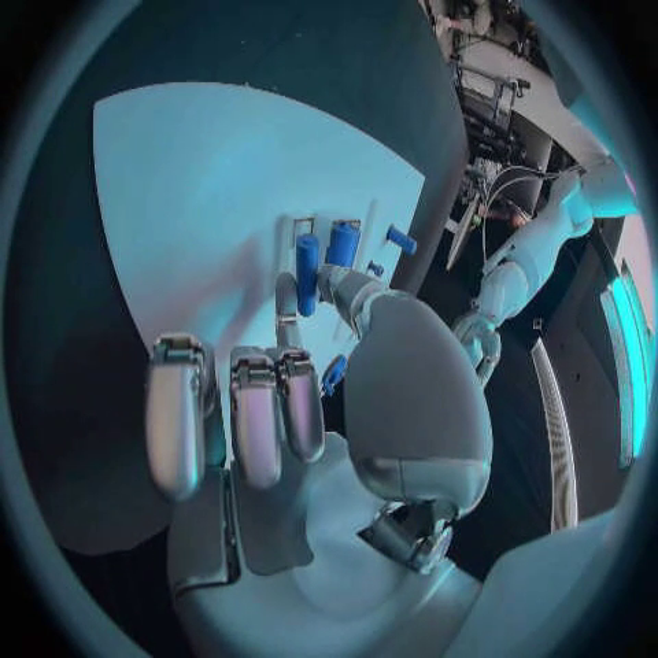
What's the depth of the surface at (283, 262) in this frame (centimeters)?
14.7 centimeters.

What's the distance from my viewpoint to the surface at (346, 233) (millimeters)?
144 millimeters.

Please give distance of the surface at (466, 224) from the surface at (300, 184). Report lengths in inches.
66.2 inches.

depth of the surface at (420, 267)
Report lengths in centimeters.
53.5 centimeters.

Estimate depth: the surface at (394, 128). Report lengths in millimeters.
153 millimeters.

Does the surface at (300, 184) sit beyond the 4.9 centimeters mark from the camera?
Yes.

